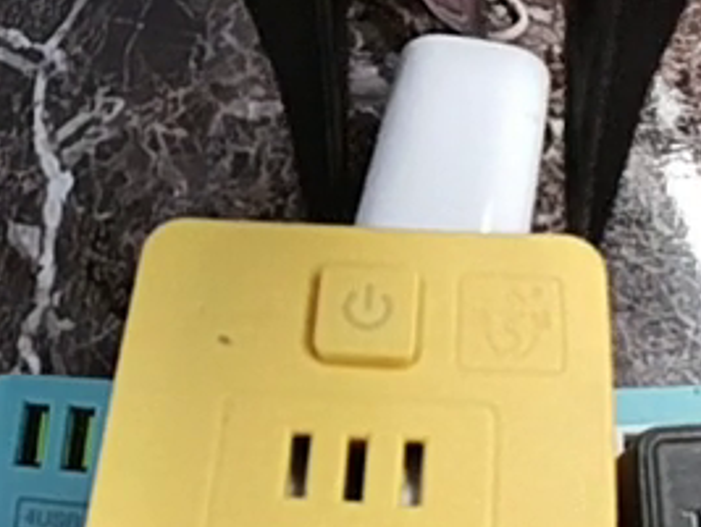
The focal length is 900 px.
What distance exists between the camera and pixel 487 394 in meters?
0.101

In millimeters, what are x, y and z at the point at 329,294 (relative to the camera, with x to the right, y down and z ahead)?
(-2, 4, 106)

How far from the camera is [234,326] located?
10.5 cm

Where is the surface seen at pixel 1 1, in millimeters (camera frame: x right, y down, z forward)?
(-106, -79, 252)

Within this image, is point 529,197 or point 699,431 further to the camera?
point 529,197

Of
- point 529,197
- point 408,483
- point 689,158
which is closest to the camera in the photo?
point 408,483

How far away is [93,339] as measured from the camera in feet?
0.674

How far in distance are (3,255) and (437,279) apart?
14.6 centimetres

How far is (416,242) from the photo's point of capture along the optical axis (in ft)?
0.359

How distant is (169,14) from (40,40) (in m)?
0.039

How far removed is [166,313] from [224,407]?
0.014 metres

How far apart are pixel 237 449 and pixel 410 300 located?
2.6 centimetres

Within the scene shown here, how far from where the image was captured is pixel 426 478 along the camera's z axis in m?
0.097

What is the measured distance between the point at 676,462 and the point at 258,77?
160 millimetres

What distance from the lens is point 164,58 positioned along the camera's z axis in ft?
0.783

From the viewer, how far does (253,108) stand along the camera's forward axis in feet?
0.755

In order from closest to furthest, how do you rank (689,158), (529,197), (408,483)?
(408,483) < (529,197) < (689,158)

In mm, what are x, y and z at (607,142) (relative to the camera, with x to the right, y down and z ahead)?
(44, -20, 148)

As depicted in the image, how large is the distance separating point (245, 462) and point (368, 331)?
2.0cm

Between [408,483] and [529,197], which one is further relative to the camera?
[529,197]

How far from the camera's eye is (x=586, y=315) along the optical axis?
0.346 feet

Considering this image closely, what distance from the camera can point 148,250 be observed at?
109 millimetres

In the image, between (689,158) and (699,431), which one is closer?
(699,431)
